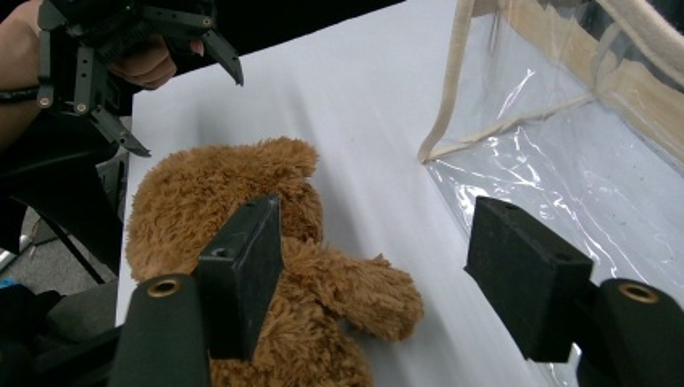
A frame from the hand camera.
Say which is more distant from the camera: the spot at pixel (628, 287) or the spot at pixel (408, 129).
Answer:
the spot at pixel (408, 129)
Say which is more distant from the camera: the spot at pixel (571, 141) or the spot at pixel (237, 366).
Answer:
the spot at pixel (571, 141)
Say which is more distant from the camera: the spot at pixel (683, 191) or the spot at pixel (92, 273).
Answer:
the spot at pixel (92, 273)
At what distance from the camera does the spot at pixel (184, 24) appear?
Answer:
approx. 25.6 centimetres
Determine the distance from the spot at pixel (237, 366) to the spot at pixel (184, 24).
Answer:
approx. 23.5 centimetres
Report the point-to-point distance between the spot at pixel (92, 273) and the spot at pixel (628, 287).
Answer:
approx. 77.2 centimetres
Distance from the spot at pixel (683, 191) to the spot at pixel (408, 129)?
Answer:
approx. 23.3 centimetres
